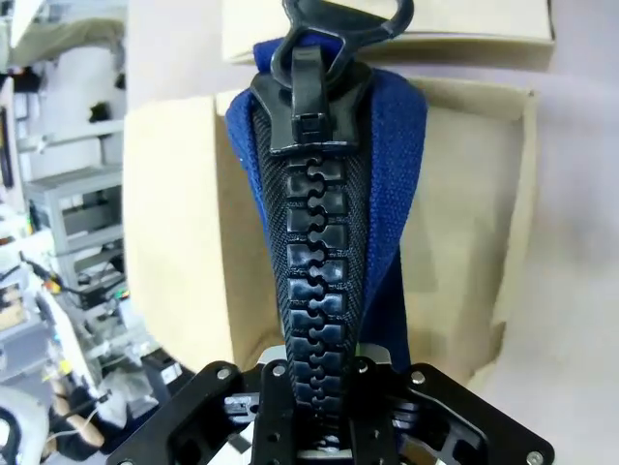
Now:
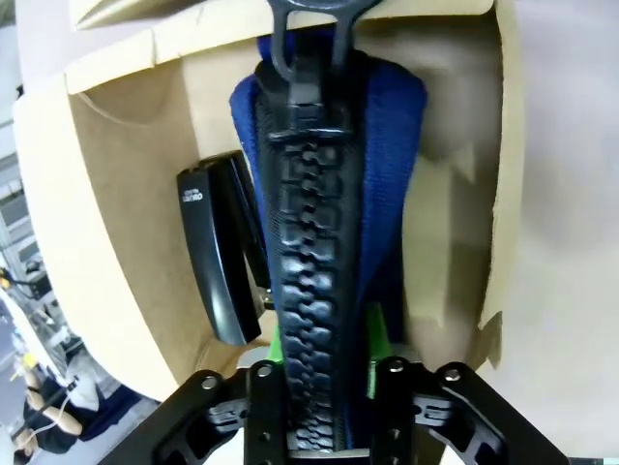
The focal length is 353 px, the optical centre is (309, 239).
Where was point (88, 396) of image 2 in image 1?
[117, 413]
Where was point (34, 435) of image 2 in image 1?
[53, 438]
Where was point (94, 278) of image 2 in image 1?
[193, 271]
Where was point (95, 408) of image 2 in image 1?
[121, 425]
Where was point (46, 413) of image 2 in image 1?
[71, 420]
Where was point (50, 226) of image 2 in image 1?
[157, 224]
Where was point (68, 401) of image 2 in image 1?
[95, 413]
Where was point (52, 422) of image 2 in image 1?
[75, 429]
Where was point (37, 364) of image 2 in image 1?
[70, 373]
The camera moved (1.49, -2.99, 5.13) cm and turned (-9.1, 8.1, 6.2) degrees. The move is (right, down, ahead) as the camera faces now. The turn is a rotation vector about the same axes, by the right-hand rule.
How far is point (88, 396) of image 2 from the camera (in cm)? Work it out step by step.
Match in image 1: (117, 413)
Lens distortion: too large to triangulate
Depth ≈ 179.2 cm
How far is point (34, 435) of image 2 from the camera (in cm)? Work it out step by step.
Match in image 1: (53, 438)
Lens distortion: too large to triangulate
Depth ≈ 145.1 cm
